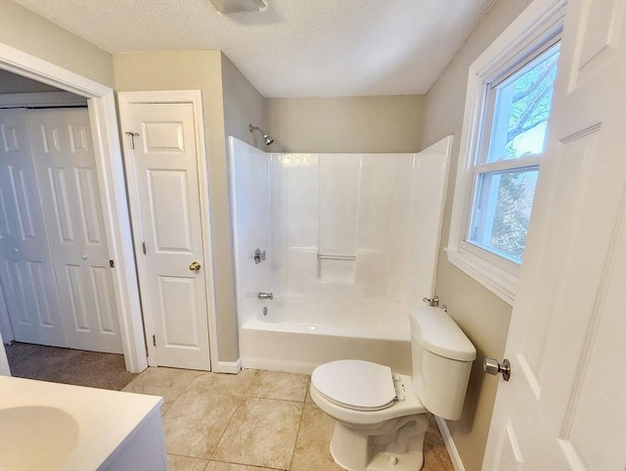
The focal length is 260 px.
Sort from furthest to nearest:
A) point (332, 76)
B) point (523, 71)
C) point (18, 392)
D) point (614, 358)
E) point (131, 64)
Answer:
point (332, 76)
point (131, 64)
point (523, 71)
point (18, 392)
point (614, 358)

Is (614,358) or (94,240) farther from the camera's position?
(94,240)

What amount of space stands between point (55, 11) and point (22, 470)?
1.87m

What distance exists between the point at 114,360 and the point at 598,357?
281 centimetres

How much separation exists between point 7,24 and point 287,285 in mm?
2366

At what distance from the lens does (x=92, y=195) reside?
192 cm

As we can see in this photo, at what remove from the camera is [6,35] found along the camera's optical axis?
1.16m

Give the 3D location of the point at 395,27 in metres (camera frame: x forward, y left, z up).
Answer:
(1.34, -0.43, 1.09)

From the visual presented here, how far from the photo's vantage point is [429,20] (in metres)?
1.27

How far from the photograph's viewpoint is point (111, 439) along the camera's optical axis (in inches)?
25.2

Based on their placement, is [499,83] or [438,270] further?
[438,270]

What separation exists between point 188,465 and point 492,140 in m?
2.27

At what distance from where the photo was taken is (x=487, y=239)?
4.36 ft

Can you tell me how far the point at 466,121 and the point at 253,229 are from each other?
1.65m

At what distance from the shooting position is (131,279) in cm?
184

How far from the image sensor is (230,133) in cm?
177

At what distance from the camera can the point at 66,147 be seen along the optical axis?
1.88 m

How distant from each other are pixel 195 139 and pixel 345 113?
142 cm

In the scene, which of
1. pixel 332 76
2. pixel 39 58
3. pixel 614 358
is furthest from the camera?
pixel 332 76

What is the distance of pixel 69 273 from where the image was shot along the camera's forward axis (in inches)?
82.4

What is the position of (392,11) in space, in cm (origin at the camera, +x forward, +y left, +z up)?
(122, -38, 107)

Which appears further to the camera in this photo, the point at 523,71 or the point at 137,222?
the point at 137,222

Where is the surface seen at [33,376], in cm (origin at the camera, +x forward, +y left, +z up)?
(191, 209, -105)
